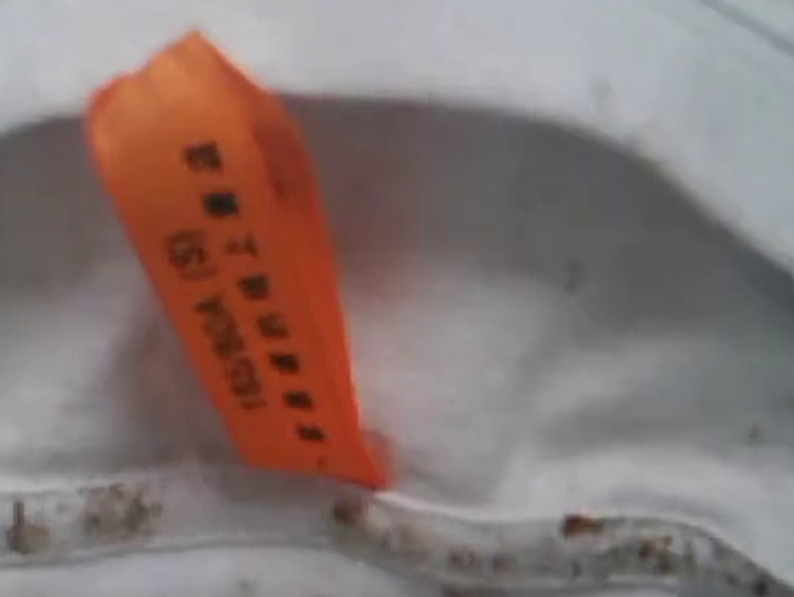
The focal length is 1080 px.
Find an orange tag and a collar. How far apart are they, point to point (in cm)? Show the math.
Orange tag: at (244, 273), depth ≈ 10.1 cm
Collar: at (244, 556), depth ≈ 12.7 cm
Difference across the image ≈ 3.0 cm
Depth difference = 12.7 - 10.1 = 2.6 cm
Straight-line distance = √(difference across the image² + depth difference²) = √(3.0² + 2.6²) = 4.0 cm
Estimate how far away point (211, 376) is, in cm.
10.8
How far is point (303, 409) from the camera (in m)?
0.11
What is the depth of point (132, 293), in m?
0.11
